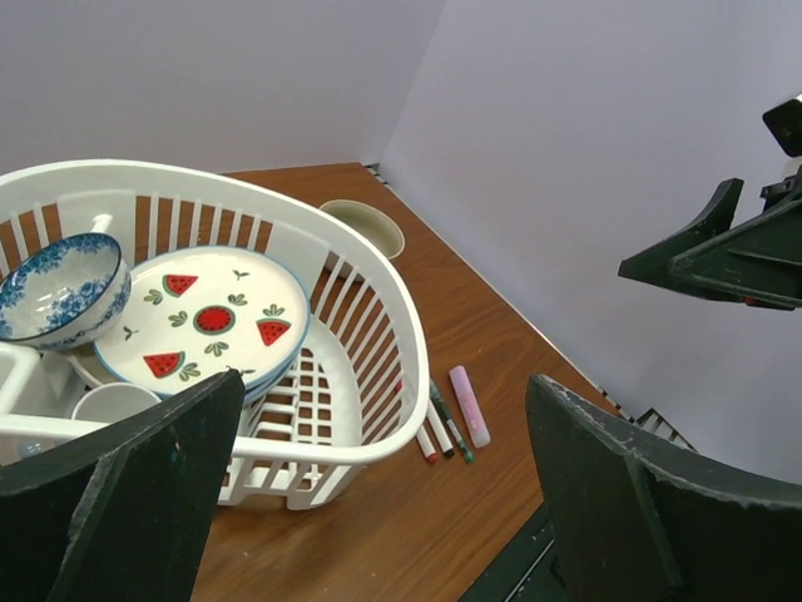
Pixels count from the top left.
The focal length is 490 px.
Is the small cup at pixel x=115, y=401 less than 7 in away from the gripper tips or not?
no
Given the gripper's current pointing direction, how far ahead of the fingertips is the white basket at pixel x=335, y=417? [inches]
7.8
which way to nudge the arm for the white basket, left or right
left
